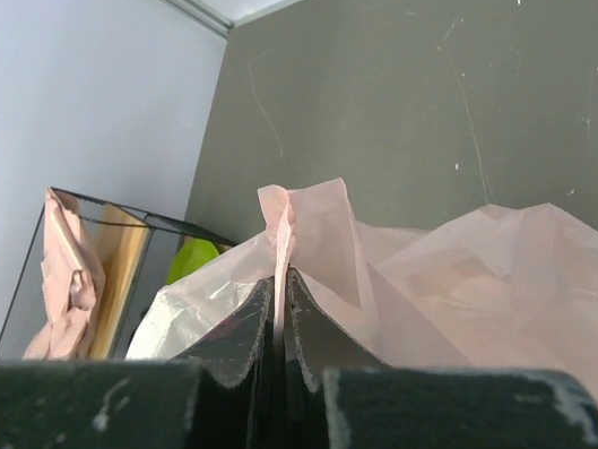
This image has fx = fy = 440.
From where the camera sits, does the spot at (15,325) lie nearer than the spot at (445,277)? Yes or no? No.
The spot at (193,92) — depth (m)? Relative to the camera, the spot at (193,92) sits at a depth of 0.883 m.
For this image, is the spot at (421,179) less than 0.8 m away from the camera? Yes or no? Yes.
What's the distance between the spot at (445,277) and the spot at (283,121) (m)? Between the spot at (445,277) and the spot at (283,121), the distance is 0.381 m.
